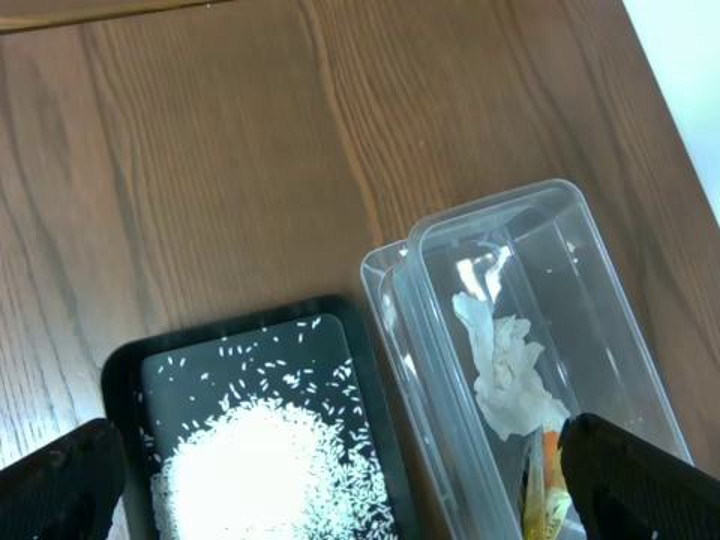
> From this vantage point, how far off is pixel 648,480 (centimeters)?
7.1 centimeters
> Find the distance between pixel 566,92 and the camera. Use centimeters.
50.2 centimeters
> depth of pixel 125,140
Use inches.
15.5 inches
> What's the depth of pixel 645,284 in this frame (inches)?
18.8 inches
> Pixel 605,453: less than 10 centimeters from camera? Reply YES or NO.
YES
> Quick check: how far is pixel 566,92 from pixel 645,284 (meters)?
0.207 meters
